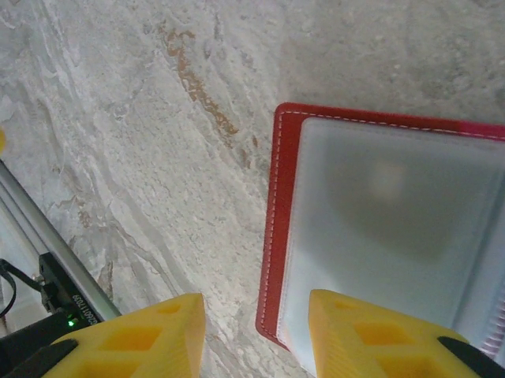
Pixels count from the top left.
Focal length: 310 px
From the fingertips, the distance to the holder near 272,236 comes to 3.8 centimeters.
